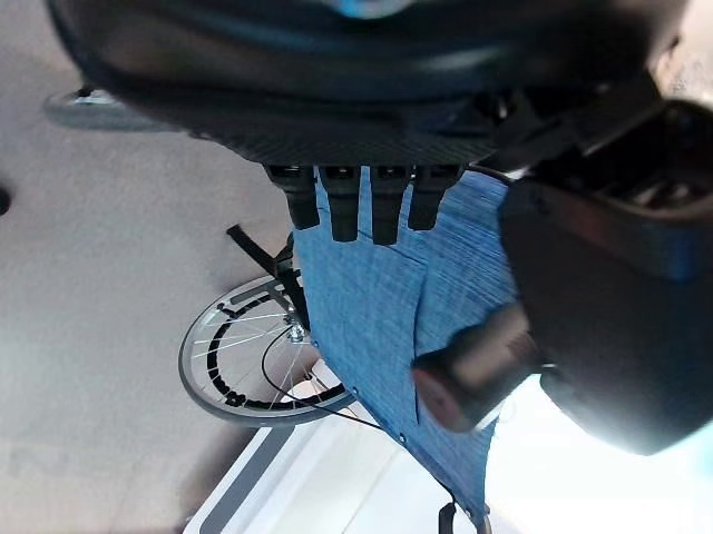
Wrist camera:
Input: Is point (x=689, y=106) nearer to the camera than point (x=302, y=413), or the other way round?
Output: It's point (x=689, y=106).
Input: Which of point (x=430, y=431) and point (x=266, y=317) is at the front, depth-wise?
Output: Point (x=430, y=431) is closest.
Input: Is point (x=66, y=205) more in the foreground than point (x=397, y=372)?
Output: No
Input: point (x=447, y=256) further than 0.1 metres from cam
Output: Yes
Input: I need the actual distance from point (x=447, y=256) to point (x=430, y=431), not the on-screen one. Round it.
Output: ~0.25 metres
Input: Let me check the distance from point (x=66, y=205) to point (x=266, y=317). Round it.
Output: Estimated: 0.55 metres.
